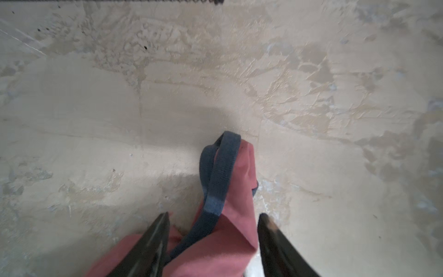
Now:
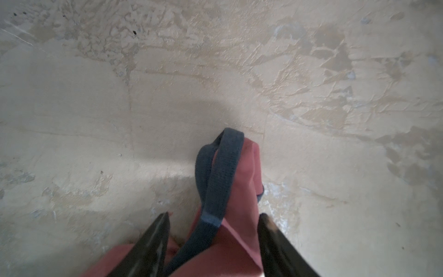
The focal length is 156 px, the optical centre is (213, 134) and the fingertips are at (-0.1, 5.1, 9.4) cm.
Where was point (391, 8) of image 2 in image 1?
[365, 31]
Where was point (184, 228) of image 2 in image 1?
[187, 220]
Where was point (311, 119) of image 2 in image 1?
[299, 124]
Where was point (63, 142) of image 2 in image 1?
[79, 143]
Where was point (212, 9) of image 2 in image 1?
[213, 29]
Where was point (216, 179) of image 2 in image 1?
[217, 173]
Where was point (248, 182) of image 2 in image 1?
[244, 176]
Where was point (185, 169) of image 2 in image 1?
[189, 168]
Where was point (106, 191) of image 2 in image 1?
[118, 188]
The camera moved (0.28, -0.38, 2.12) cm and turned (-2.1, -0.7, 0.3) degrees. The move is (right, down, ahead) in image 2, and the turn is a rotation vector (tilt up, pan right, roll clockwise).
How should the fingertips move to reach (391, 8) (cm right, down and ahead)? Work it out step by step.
In image 1: (365, 31)
Lens distortion: small
With the camera's turn undone = (365, 31) rotated by (2.1, 0.7, -0.3) degrees = (372, 20)
Disparity in x = 372 - 391 = -19 px
Pixels from centre = 372 - 213 = 159 px
Depth = (focal length · move right - pixels from centre · move ahead) / disparity = (156 · 0.28 - 159 · 2.12) / (-19) = (43.68 - 337.08) / (-19) = -293.4 / (-19) = 15.4 cm
Right of the camera ≈ 17.8 cm
Down from the camera ≈ -11.6 cm
From the fingertips = (right, down, depth) - fingertips = (17.8, -11.6, 15.4) - (-0.1, 5.1, 9.4) = (17.9, -16.7, 6.0) cm
If I closed now, would that point be between the fingertips? no
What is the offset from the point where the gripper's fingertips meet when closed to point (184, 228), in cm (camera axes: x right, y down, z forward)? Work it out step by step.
In image 1: (187, 220)
Lens distortion: small
With the camera's turn undone = (187, 220) rotated by (2.1, 0.7, -0.3) degrees = (190, 213)
Disparity in y = 213 - 228 = -15 px
Pixels from centre = 213 - 134 = 79 px
Depth = (focal length · move down - pixels from centre · move ahead) / disparity = (156 · (-0.38) - 79 · 2.12) / (-15) = (-59.28 - 167.48) / (-15) = -226.76 / (-15) = 15.1 cm
Right of the camera ≈ -2.8 cm
Down from the camera ≈ 8.6 cm
From the fingertips = (right, down, depth) - fingertips = (-2.8, 8.6, 15.1) - (-0.1, 5.1, 9.4) = (-2.7, 3.5, 5.7) cm
If I closed now, would that point be between the fingertips? no
